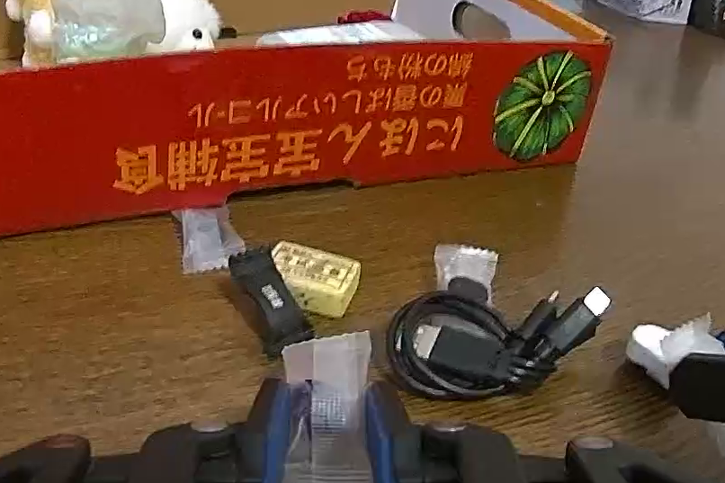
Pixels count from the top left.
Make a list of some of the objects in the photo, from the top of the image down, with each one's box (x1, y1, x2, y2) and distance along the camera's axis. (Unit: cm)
- yellow eraser: [273, 241, 362, 318], 23.0 cm
- black USB drive: [228, 247, 314, 358], 21.3 cm
- black coiled cable: [386, 290, 557, 401], 20.1 cm

